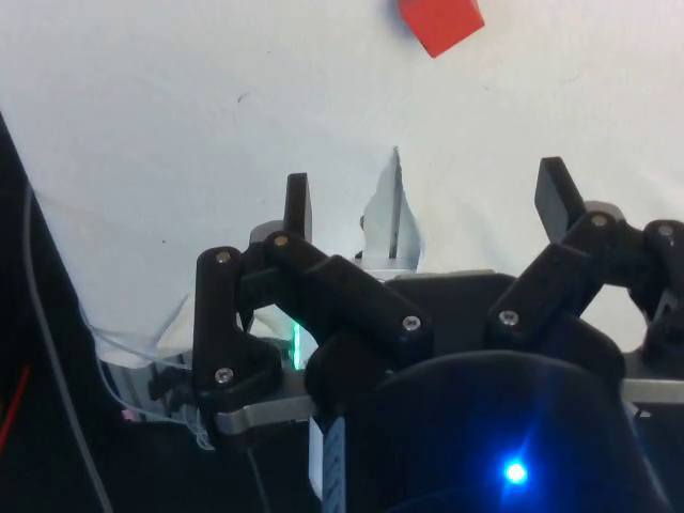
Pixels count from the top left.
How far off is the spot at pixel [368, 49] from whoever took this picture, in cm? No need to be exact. Roughly 57 cm.
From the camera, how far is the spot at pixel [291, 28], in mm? 560 mm.
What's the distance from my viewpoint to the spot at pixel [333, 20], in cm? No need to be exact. Looks like 56 cm.
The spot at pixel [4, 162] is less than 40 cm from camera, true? no
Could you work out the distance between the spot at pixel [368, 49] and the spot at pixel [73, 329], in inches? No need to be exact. It comes to 30 in.
